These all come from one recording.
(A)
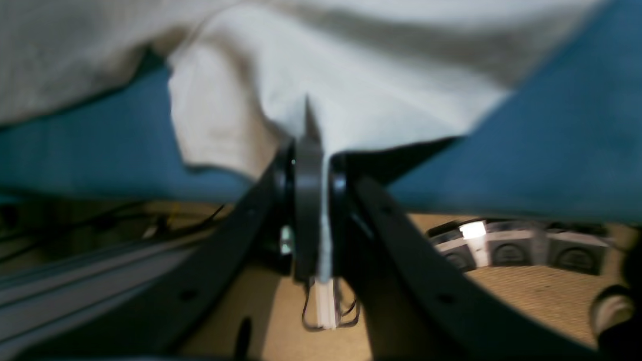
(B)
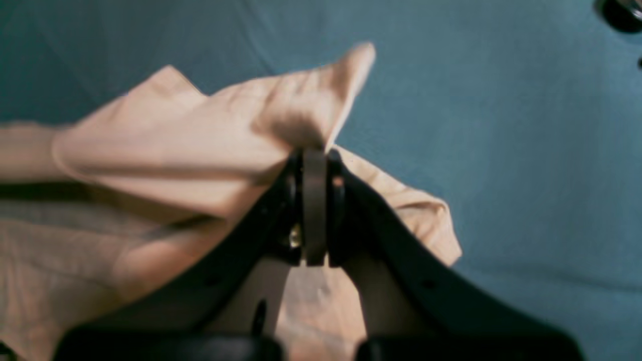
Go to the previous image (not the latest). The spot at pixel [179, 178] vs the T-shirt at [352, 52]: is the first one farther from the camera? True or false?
True.
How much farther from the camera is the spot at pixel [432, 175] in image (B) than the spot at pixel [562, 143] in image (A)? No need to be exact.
6 centimetres.
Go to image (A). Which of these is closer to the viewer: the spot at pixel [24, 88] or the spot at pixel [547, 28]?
The spot at pixel [547, 28].
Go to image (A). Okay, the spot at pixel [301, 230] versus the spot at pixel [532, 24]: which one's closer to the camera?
The spot at pixel [301, 230].
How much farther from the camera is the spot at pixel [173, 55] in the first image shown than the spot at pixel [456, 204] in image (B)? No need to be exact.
4 centimetres.
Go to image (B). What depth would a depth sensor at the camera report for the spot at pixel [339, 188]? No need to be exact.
9 centimetres.
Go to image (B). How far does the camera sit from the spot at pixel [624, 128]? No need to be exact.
17 centimetres.
